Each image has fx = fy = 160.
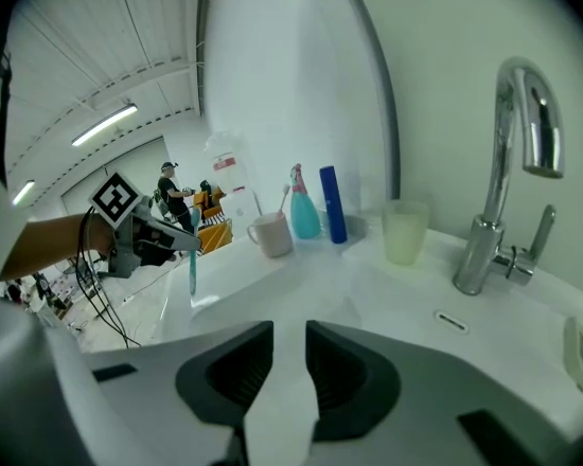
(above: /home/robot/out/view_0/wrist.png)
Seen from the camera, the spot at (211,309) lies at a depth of 271 mm.
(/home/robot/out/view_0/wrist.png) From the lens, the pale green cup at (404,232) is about 220 mm away.
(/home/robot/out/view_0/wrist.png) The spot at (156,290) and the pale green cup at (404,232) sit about 2892 mm from each other.
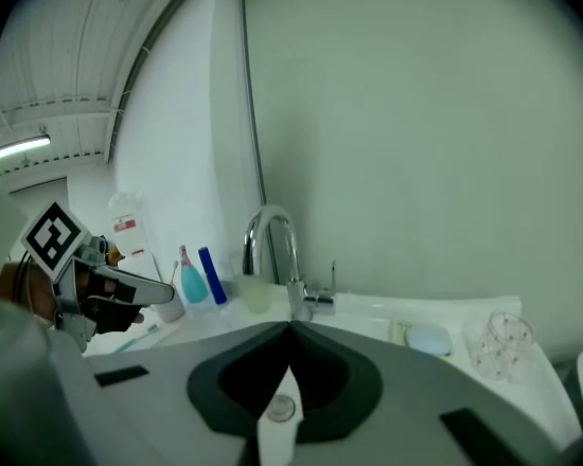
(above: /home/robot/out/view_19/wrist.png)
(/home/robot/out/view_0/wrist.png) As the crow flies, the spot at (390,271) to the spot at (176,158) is 4596 mm.
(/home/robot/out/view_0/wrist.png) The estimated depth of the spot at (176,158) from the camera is 3202 mm.
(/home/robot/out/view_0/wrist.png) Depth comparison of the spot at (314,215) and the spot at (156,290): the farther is the spot at (156,290).
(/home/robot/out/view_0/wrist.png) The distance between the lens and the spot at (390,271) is 246 mm.
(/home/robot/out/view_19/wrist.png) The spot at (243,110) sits 519 mm from the camera.
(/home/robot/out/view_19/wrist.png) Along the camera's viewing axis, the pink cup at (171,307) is 366 mm out.
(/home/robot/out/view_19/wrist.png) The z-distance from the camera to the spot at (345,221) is 450 mm.
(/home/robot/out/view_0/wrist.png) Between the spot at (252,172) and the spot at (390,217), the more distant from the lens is the spot at (252,172).
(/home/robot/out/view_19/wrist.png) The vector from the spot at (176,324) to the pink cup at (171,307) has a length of 51 mm.
